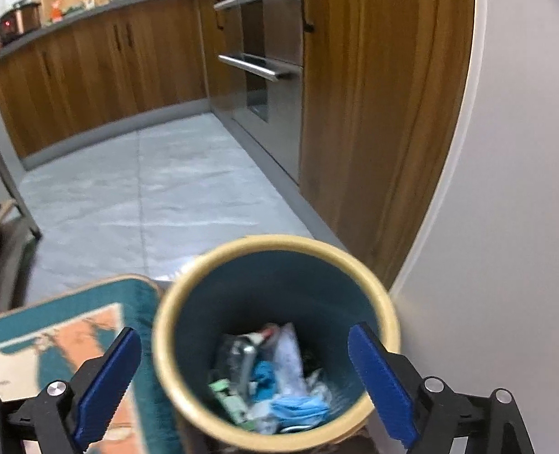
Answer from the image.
Distance, the spot at column 341, row 301 to the trash at column 273, row 380? Answer in a sentence.
Answer:
It's about 0.156 m.
depth from camera for the bin at column 383, row 312
Answer in a sentence.
Answer:
The depth is 0.288 m.
Length of the straight line joining the bin at column 383, row 312 and the spot at column 240, row 373? Tell me briefly.
Answer:
Best guess: 0.224 m.
If you stretched a string from the spot at column 214, row 122 straight to the spot at column 282, row 306, how long would it be? Tell me briefly.
Answer:
1.238 m or so.
Is the spot at column 214, row 122 set back farther from the camera than the trash at column 273, row 380? (Y/N)
Answer:
Y.
Relative to the camera, is the spot at column 347, row 265 nearer than the spot at column 282, row 306? (Y/N)
Answer:
Y.
Determine the distance from the spot at column 171, row 250 to the spot at column 347, row 265. Tell me briefly.
Answer:
Around 0.524 m.
